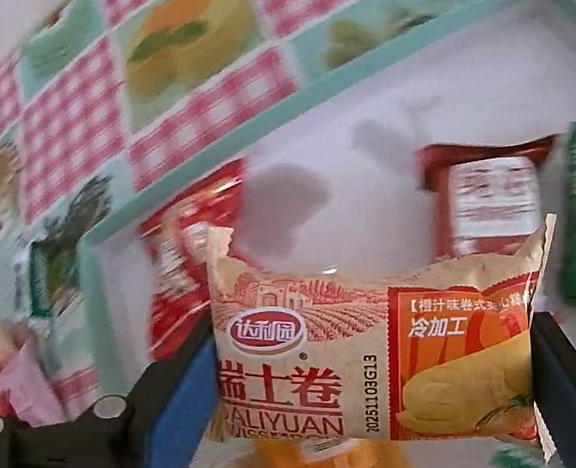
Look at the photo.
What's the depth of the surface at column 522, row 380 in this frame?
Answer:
8.9 cm
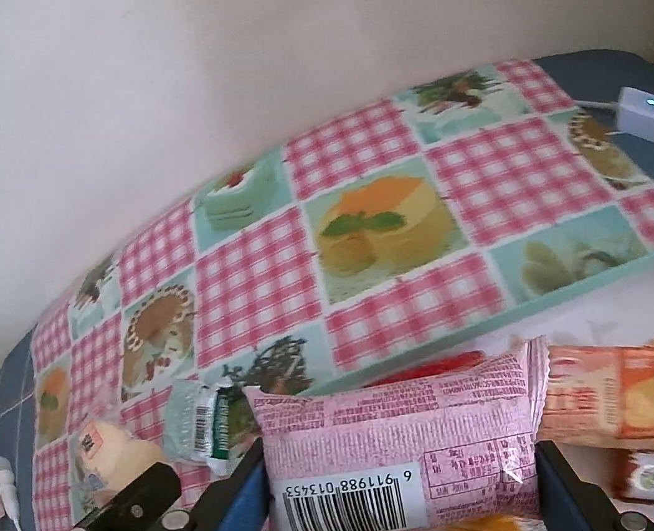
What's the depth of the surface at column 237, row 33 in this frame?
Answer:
34.4 cm
